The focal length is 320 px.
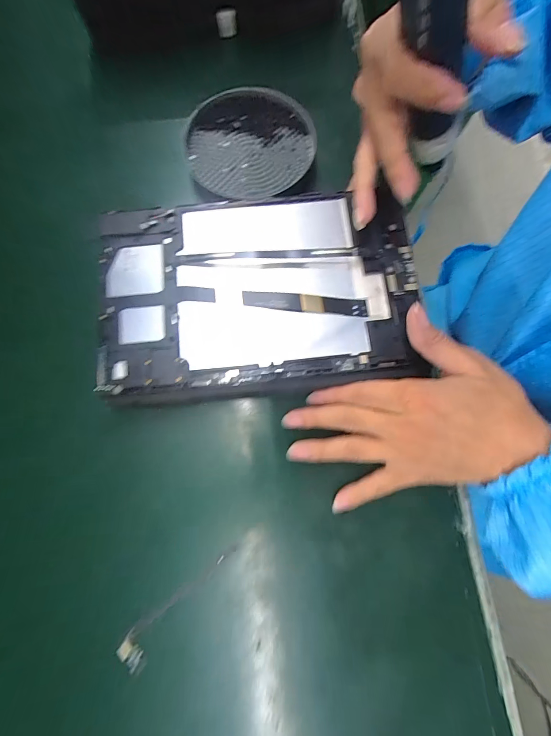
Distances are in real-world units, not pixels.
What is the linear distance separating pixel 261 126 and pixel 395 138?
15.5 centimetres

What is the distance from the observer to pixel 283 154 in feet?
0.96

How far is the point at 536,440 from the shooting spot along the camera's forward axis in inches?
7.51

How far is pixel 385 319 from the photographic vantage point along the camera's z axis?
0.24 meters

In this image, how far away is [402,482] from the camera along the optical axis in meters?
0.23

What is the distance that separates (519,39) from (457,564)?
1.021 ft

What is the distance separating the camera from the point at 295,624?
0.22 m

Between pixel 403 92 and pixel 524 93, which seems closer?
pixel 403 92

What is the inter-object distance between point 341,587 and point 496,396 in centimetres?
16.4

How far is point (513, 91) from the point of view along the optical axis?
248 millimetres

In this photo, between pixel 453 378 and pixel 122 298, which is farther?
pixel 122 298

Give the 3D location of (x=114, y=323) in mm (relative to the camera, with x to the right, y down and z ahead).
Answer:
(-121, -33, 241)

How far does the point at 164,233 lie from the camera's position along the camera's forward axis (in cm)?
25.6

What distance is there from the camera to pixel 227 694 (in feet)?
0.70

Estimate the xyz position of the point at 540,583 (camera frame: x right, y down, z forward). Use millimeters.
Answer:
(149, 121, 182)

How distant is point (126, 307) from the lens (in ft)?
0.80

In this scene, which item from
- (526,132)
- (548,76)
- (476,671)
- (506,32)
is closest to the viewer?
(506,32)

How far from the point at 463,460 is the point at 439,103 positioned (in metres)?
0.21

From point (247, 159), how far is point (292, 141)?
1.79 inches

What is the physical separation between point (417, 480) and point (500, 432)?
6.1 cm

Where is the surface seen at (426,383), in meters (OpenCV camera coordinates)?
(0.099, 0.010, 0.210)

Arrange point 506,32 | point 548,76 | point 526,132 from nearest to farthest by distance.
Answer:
point 506,32 → point 548,76 → point 526,132

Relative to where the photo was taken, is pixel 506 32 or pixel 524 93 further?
pixel 524 93
